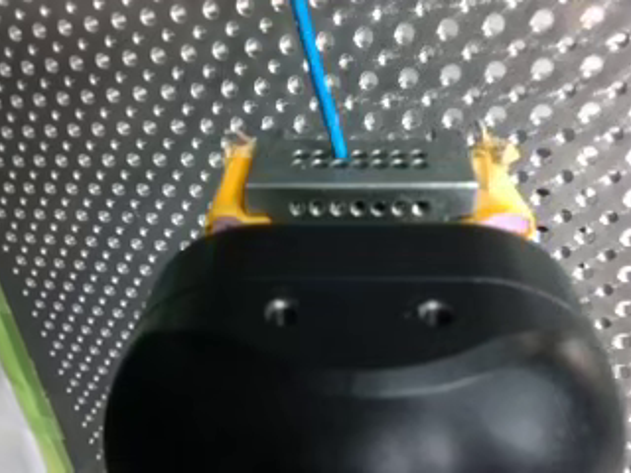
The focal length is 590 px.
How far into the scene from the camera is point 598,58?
0.807 feet

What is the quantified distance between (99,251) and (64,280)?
5.5 centimetres

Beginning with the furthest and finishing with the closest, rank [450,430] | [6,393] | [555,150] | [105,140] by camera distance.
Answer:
[6,393], [105,140], [555,150], [450,430]

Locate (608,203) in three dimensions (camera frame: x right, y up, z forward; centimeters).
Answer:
(13.6, 1.5, 27.1)

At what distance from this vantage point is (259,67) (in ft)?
1.021

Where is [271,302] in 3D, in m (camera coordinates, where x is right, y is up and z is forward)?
(-0.006, -0.009, 0.081)

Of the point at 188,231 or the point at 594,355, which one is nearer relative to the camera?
the point at 594,355

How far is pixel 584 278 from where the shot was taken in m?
0.293

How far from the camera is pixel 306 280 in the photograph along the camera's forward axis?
0.084m

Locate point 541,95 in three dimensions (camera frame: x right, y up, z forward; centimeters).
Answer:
(10.1, 6.3, 26.2)

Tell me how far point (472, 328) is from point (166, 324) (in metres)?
0.041

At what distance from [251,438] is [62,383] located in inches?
20.39

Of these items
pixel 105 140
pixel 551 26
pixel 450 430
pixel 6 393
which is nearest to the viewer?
pixel 450 430

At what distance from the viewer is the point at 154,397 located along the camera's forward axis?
77mm

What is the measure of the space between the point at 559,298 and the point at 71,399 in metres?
0.535

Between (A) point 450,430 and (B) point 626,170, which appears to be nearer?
(A) point 450,430

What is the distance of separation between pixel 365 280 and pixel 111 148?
32.9 centimetres

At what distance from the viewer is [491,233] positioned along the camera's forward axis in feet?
0.307

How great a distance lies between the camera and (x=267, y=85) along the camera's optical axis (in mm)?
318

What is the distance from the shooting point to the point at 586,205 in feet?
0.904

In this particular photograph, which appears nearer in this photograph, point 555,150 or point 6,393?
point 555,150

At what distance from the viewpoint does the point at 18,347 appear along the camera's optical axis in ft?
1.738

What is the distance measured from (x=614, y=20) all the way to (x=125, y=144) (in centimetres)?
27.6
